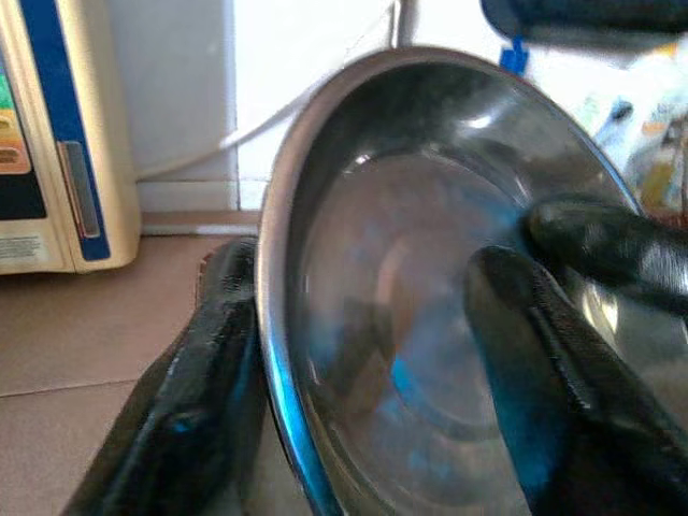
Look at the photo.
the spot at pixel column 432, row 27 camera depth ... 50 centimetres
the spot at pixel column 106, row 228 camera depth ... 31 centimetres
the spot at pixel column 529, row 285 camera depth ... 8 centimetres
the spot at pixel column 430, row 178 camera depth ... 16 centimetres
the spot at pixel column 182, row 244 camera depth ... 41 centimetres
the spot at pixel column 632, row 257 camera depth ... 15 centimetres
